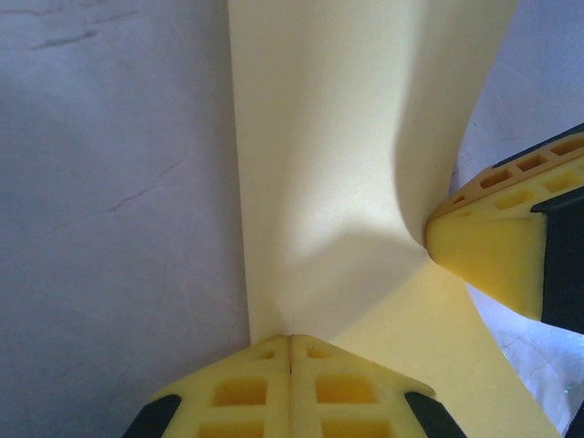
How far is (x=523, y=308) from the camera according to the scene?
0.105m

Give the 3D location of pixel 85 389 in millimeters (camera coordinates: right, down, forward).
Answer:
(-37, 31, 65)

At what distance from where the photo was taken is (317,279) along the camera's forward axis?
9.8 cm

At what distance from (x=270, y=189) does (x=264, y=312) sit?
1.20 inches

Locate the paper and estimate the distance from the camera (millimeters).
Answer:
[319,164], 93 millimeters

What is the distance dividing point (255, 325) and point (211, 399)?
25mm

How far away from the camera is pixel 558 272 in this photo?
0.319 feet

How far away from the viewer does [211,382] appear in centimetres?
6.8

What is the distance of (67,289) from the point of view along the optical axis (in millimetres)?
61

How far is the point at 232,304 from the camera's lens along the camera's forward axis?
83 mm

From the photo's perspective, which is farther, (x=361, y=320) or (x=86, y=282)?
(x=361, y=320)

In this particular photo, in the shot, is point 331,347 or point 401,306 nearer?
point 331,347

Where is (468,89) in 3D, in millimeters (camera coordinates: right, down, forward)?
(69, -50, 135)

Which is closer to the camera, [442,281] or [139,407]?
[139,407]

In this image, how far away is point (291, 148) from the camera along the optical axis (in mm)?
86

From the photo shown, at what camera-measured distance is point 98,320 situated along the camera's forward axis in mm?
65

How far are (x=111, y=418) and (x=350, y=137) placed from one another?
8.5 centimetres

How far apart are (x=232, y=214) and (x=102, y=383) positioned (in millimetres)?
41
